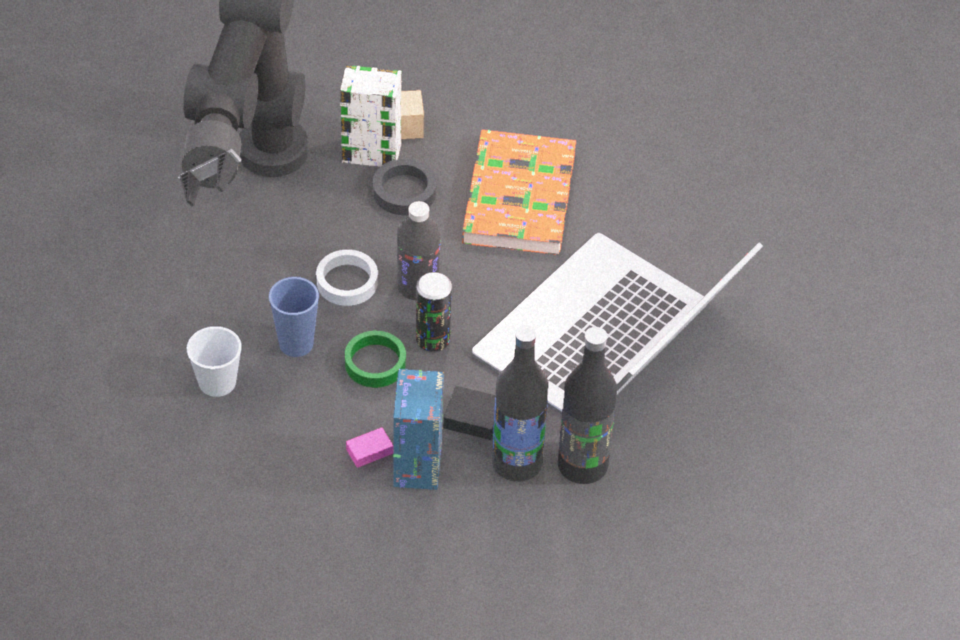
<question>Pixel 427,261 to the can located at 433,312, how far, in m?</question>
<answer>0.11 m.</answer>
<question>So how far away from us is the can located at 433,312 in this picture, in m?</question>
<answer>3.57 m.</answer>
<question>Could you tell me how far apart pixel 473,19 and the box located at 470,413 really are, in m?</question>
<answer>0.89 m.</answer>
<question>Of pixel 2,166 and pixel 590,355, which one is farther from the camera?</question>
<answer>Pixel 2,166.</answer>
